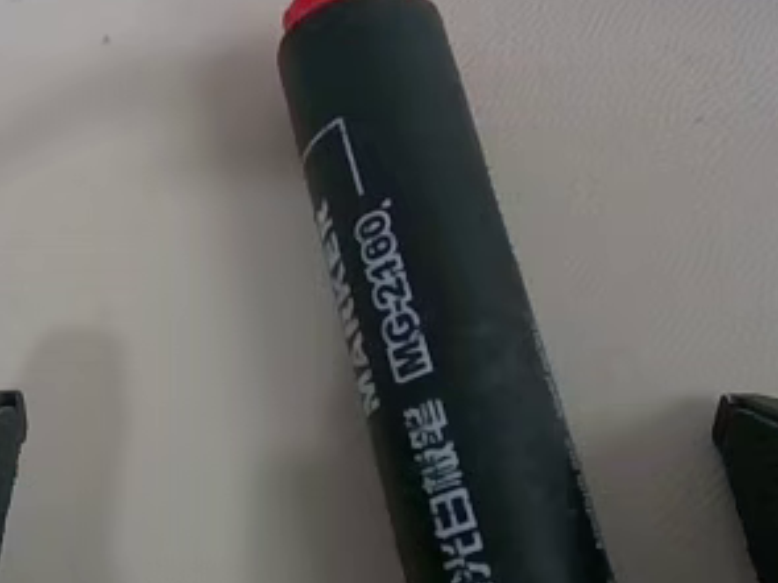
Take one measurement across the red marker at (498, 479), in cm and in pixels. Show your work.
Physical span: about 1.8 cm
Edges: (387, 512), (575, 458)
Span in pixels = sqrt((575 - 387)^2 + (512 - 458)^2) = 196 px
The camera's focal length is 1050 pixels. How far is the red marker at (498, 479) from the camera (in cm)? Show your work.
Distance = focal length * physical span / span in pixels = 1050 * 1.8 / 196 = 9.6 cm
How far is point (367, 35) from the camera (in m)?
0.107
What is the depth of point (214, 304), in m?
0.117
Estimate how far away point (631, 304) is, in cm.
10.7
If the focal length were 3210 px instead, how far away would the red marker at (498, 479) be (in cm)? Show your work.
Distance = focal length * physical span / span in pixels = 3210 * 1.8 / 196 = 29.5 cm
